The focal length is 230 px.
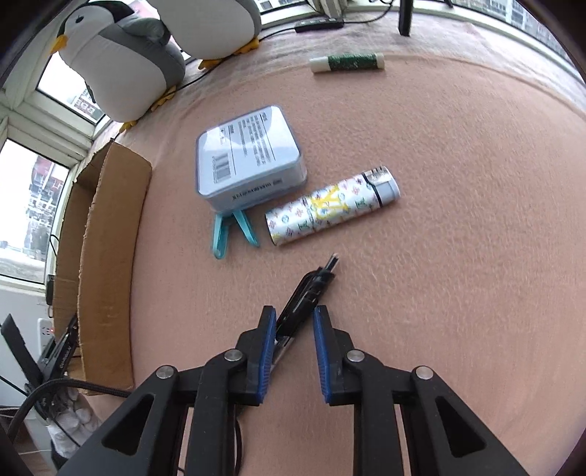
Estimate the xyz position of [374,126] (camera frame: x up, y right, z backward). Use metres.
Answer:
(0.093, 0.059, -0.139)

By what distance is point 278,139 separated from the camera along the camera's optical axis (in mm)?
129

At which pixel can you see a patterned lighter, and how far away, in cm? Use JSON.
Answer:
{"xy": [333, 209], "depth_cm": 12.7}

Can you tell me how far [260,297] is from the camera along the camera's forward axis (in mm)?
142

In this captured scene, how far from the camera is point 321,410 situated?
0.116 m

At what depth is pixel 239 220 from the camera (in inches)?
5.69

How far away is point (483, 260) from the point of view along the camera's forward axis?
3.99 inches

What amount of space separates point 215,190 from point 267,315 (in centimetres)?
7.8

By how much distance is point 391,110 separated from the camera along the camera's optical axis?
0.137m

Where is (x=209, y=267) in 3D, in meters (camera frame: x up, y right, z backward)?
(-0.010, -0.063, -0.160)

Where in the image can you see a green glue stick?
(345, 62)

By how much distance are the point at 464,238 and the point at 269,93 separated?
20.7 centimetres

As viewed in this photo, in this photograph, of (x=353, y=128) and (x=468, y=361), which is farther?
(x=353, y=128)

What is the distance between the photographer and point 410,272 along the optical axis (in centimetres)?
11.6

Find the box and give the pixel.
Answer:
[99, 242]

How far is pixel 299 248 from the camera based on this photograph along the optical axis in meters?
0.140

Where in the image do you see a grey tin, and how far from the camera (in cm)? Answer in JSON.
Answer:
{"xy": [249, 157], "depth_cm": 12.8}

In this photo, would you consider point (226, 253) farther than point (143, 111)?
No

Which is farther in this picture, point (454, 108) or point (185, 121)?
point (185, 121)

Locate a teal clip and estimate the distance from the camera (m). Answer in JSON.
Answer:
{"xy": [219, 236], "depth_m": 0.146}

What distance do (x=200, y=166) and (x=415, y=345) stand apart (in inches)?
6.86

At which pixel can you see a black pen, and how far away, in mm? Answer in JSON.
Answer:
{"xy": [311, 289], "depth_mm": 124}

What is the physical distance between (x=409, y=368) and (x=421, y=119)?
17.1 cm
